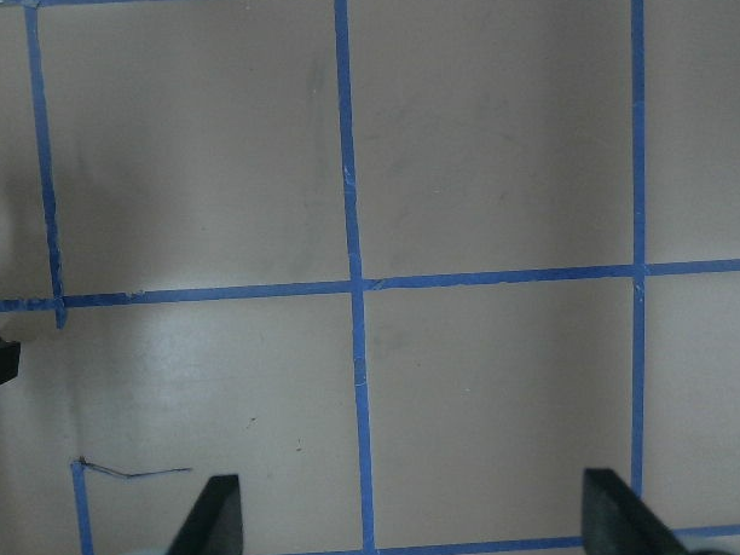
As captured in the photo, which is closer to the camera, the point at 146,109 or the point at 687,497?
the point at 146,109

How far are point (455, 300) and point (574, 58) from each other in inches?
8.53

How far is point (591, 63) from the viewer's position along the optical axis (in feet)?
1.489

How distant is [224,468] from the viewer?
19.05 inches

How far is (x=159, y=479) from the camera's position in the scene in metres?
0.483

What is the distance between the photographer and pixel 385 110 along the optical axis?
453mm

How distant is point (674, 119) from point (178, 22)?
1.329 ft

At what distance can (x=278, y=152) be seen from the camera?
17.87 inches

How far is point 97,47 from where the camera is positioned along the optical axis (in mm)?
439

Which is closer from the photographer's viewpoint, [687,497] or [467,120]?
[467,120]

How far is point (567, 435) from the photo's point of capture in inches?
19.32

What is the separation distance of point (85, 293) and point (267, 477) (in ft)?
0.718

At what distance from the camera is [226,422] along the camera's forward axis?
1.572 ft

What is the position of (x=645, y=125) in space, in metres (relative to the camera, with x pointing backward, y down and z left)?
(-0.461, -0.124, -0.225)

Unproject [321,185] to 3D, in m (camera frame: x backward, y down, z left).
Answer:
(-0.458, -0.075, 0.040)

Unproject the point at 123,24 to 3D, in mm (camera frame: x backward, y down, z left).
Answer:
(-438, -197, 192)

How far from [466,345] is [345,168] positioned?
17.9 centimetres

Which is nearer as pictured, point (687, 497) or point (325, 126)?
point (325, 126)

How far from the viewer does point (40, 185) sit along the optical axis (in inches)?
17.73

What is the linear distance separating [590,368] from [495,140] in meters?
0.210

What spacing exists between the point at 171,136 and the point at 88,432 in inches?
10.24
